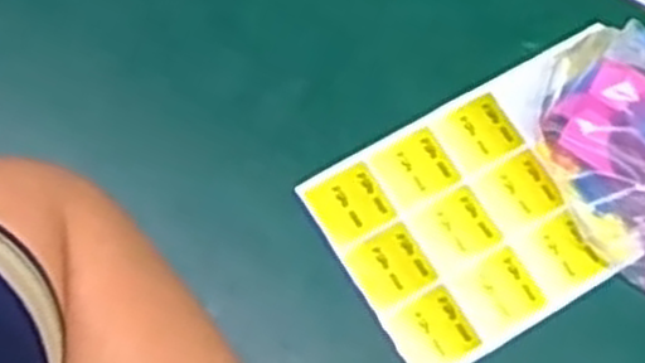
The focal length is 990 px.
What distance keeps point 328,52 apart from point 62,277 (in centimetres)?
17.8

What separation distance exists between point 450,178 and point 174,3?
0.152 metres

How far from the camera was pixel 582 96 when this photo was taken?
0.452 meters

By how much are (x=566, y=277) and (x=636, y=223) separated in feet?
0.131

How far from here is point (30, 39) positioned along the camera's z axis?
45.2 cm

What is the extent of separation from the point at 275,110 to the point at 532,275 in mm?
136

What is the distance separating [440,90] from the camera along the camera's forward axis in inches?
18.14

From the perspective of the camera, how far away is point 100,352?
1.113 feet

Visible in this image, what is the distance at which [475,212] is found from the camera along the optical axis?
441 mm

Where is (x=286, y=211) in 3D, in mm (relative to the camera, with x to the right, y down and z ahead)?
(-16, 13, 436)

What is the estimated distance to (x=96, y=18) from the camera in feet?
1.506

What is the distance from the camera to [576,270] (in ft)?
1.423

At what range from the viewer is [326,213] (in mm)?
436

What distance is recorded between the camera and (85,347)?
338mm

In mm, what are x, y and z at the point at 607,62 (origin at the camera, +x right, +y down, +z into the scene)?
(131, -55, 455)

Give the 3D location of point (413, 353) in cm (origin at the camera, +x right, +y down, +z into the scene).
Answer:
(3.8, 7.1, 41.6)

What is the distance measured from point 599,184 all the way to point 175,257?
0.187 meters

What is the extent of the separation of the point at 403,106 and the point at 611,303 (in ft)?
0.412
